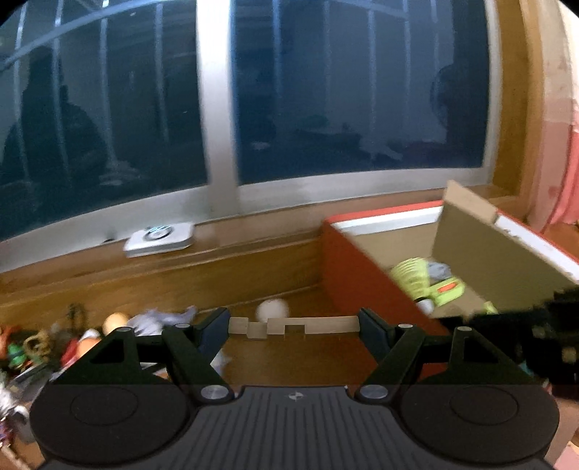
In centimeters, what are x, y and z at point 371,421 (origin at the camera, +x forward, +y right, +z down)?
(4.7, 1.6, 3.7)

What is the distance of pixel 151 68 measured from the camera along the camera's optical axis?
0.303 m

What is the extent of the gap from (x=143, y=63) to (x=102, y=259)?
0.310m

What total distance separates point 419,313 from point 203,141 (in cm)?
38.3

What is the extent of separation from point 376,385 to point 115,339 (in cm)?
9.1

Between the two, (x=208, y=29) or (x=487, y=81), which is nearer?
(x=208, y=29)

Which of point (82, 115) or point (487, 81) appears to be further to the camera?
point (487, 81)

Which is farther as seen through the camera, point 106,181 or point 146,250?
point 106,181

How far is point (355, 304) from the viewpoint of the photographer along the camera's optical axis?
320 millimetres

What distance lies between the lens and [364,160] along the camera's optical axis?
1.604 ft

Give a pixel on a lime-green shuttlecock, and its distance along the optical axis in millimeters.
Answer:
[413,276], 371 millimeters

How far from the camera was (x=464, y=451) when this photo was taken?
3.3 centimetres

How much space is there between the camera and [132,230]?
1.374 feet

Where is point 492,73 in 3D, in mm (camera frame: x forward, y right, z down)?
(458, 528, -468)

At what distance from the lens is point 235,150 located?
40.4 cm

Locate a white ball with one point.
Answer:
(271, 310)

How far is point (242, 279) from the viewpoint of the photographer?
1.225ft

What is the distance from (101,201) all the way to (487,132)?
0.908 m

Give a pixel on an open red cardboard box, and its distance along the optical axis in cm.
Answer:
(362, 274), 29.3 cm

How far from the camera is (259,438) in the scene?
0.043m
